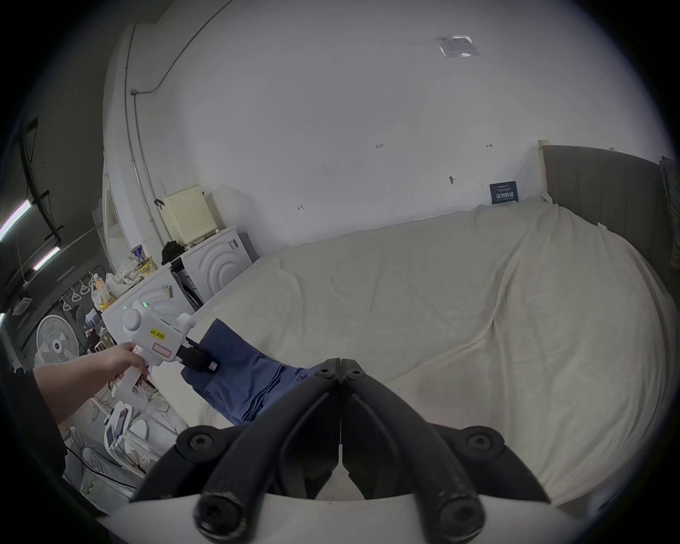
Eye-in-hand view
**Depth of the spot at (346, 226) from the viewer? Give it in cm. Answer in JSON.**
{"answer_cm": 129.5}

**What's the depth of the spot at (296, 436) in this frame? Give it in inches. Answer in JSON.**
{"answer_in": 2.1}

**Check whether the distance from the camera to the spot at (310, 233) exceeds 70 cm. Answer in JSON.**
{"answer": true}

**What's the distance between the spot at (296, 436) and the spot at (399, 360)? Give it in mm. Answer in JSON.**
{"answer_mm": 334}

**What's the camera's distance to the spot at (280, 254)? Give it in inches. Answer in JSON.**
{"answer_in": 52.4}

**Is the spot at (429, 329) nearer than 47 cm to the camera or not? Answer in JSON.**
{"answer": true}

